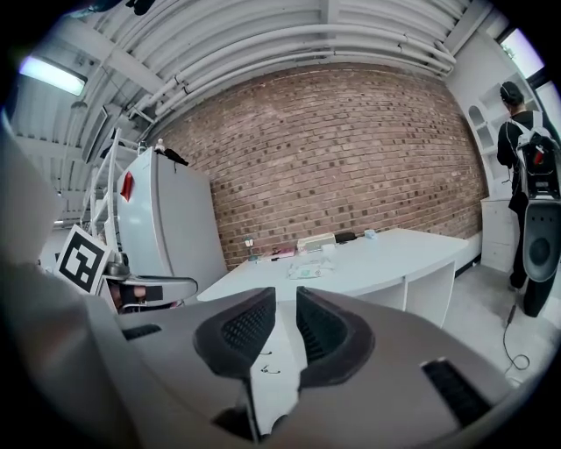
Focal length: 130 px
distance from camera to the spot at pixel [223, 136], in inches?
~40.6 in
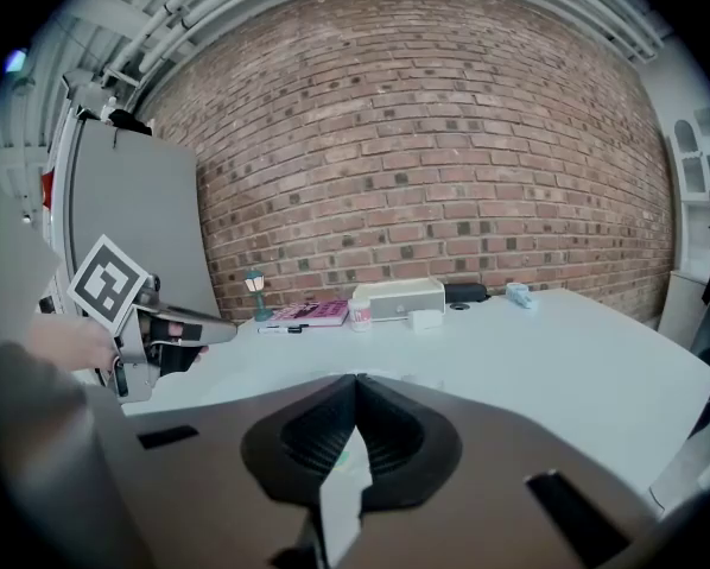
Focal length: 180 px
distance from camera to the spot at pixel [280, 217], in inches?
~23.5 in
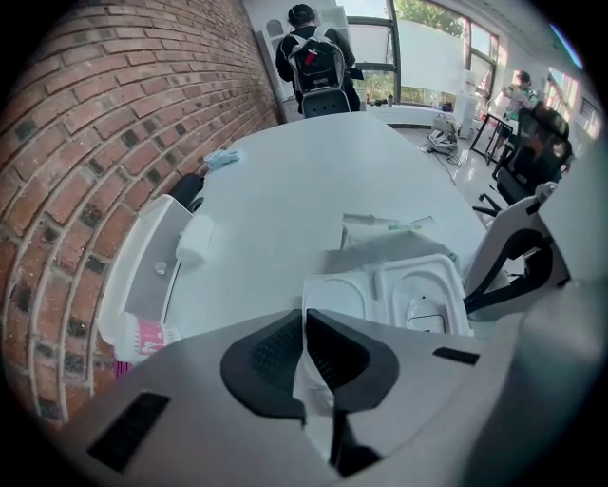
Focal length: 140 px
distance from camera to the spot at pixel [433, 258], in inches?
~3.3 in
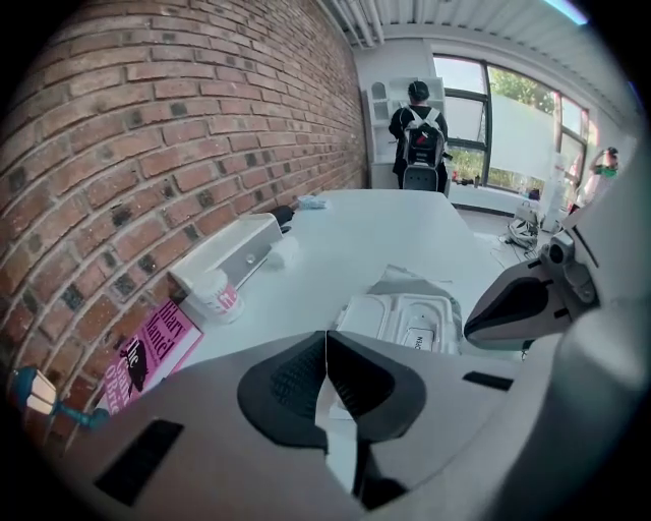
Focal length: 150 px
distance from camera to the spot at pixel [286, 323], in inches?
~8.1 in
